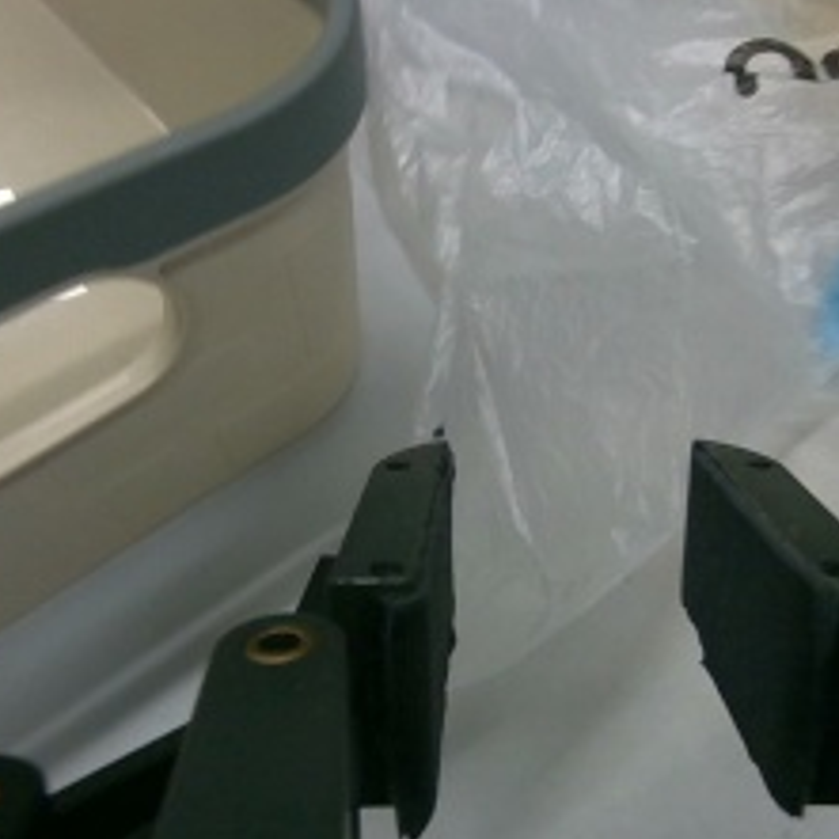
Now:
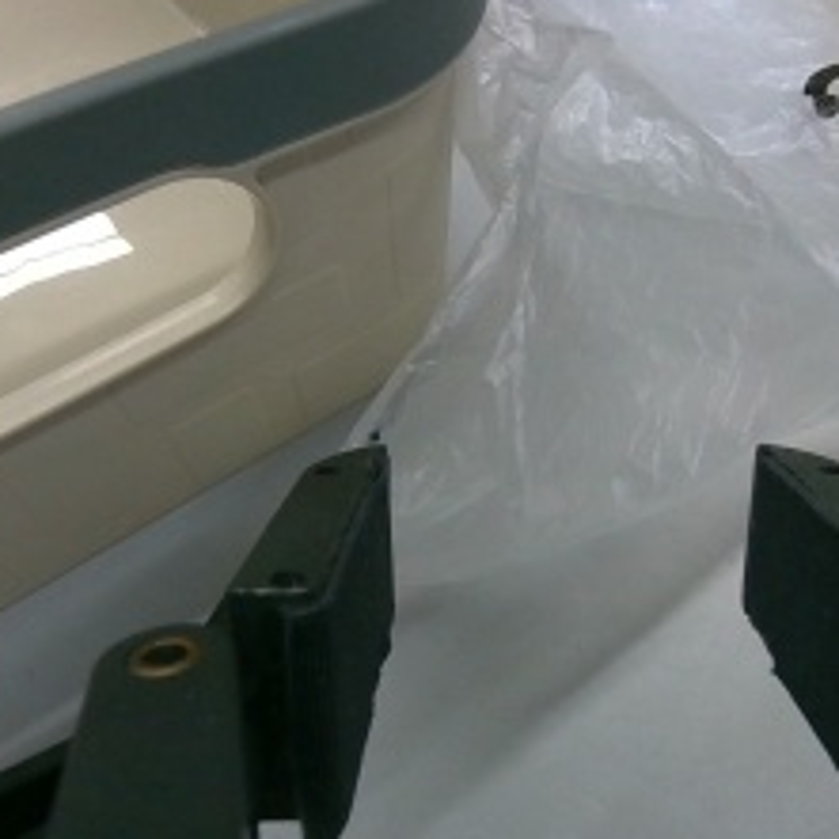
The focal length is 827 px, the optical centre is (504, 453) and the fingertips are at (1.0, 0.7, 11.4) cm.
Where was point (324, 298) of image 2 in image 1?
[237, 364]
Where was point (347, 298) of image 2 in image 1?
[260, 361]
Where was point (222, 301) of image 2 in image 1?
[137, 379]
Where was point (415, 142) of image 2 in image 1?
[308, 228]
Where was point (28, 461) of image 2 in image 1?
out of view
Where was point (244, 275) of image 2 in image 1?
[156, 355]
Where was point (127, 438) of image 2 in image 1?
[58, 503]
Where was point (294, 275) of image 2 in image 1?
[204, 349]
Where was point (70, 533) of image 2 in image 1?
[12, 589]
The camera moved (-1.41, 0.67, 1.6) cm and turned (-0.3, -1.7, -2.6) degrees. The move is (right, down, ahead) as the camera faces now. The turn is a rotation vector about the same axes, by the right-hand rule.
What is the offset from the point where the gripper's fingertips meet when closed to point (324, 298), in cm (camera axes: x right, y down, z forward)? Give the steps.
In image 1: (237, 364)
Lens distortion: small
With the camera's turn undone = (237, 364) rotated by (0.3, 1.7, 2.6) degrees = (268, 349)
Shift in x = 268 − 324 = -56 px
Pixels from centre = 268 − 504 = -236 px
Depth = (focal length × move right − pixels from centre × move ahead) ÷ shift = (827 × (-1.41) − (-236) × 1.6) ÷ (-56) = (-1166.07 − (-377.6)) ÷ (-56) = -788.47 ÷ (-56) = 14.1 cm
Right of the camera = (x − centre x) × depth ÷ focal length = (324 − 504) × 14.1 ÷ 827 = -3.1 cm
Down from the camera = (y − centre y) × depth ÷ focal length = (298 − 453) × 14.1 ÷ 827 = -2.6 cm
From the fingertips = (right, down, depth) − fingertips = (-3.1, -2.6, 14.1) − (1.0, 0.7, 11.4) = (-4.1, -3.3, 2.7) cm
Between the fingers? no
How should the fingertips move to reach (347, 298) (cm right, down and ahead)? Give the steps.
In image 1: (260, 361)
Lens distortion: small
With the camera's turn undone = (260, 361) rotated by (0.3, 1.7, 2.6) degrees = (291, 347)
Shift in x = 291 − 347 = -56 px
Pixels from centre = 291 − 504 = -213 px
Depth = (focal length × move right − pixels from centre × move ahead) ÷ shift = (827 × (-1.41) − (-213) × 1.6) ÷ (-56) = (-1166.07 − (-340.8)) ÷ (-56) = -825.27 ÷ (-56) = 14.7 cm
Right of the camera = (x − centre x) × depth ÷ focal length = (347 − 504) × 14.7 ÷ 827 = -2.8 cm
Down from the camera = (y − centre y) × depth ÷ focal length = (298 − 453) × 14.7 ÷ 827 = -2.8 cm
From the fingertips = (right, down, depth) − fingertips = (-2.8, -2.8, 14.7) − (1.0, 0.7, 11.4) = (-3.8, -3.5, 3.3) cm
Between the fingers? no
